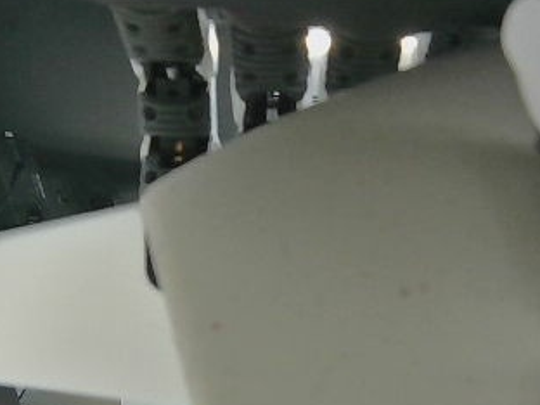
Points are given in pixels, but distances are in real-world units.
- straight-line distance the spot at pixel (199, 189) to the spot at pixel (407, 305): 3.4 cm
- the spot at pixel (199, 189) distance to camera: 11.6 cm
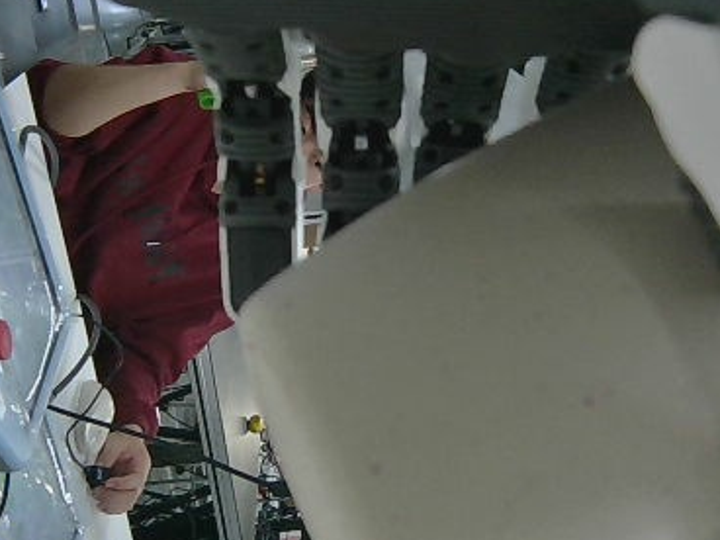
- straight-line distance the spot at pixel (73, 456) to the spot at pixel (656, 155): 111.3 cm
- the spot at pixel (57, 108) distance to camera: 128.7 cm
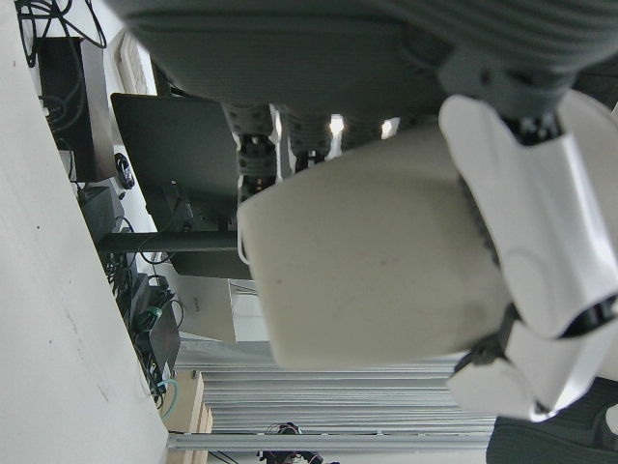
- straight-line distance the spot at pixel (251, 151) to the spot at pixel (175, 167): 72.8 cm
- the spot at pixel (175, 167) distance to camera: 83.2 cm
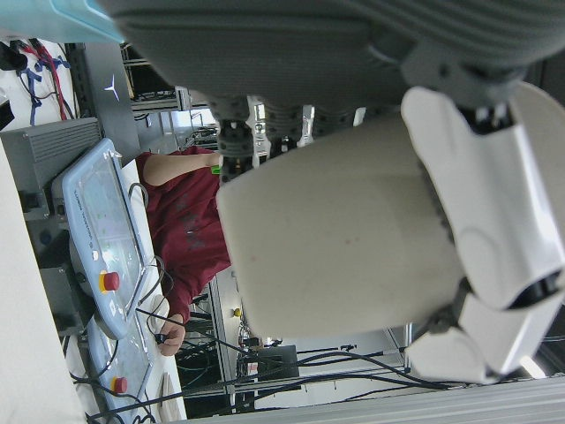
- straight-line distance the spot at pixel (440, 367) to the spot at pixel (49, 406): 53.0 cm
- the spot at pixel (167, 377) distance to camera: 123.0 cm
